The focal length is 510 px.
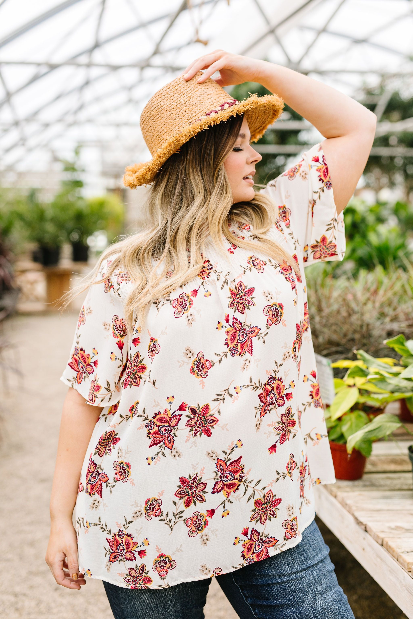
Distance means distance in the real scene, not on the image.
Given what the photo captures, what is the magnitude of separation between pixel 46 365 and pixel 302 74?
13.6 ft

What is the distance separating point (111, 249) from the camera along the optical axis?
1.11 m

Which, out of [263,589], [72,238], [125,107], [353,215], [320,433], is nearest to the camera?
[263,589]

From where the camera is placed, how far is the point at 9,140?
9156 mm

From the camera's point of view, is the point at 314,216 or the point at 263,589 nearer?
the point at 263,589

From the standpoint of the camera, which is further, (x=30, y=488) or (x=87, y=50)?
(x=87, y=50)

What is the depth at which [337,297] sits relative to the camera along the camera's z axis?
225 centimetres

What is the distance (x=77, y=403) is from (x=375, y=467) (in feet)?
3.80

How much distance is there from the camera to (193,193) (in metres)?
1.13

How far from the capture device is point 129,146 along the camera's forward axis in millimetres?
11078

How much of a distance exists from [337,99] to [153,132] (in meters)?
0.46

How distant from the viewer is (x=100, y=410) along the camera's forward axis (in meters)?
1.10

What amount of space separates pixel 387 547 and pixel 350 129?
103 centimetres

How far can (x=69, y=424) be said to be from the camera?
42.2 inches

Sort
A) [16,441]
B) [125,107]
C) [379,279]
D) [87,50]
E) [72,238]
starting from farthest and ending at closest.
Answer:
[125,107] > [72,238] > [87,50] > [16,441] > [379,279]

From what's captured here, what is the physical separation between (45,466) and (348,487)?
6.16 feet

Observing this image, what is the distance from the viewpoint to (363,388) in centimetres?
166

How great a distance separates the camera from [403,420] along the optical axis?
6.80 ft

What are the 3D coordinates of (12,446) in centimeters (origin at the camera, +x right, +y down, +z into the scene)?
(-119, 84, 312)

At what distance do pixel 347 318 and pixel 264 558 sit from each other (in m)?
1.29

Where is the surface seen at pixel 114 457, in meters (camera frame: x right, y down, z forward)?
(-0.18, 0.30, 1.02)

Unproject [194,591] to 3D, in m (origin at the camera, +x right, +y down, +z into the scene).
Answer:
(-0.02, 0.57, 1.03)

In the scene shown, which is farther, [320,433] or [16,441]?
[16,441]
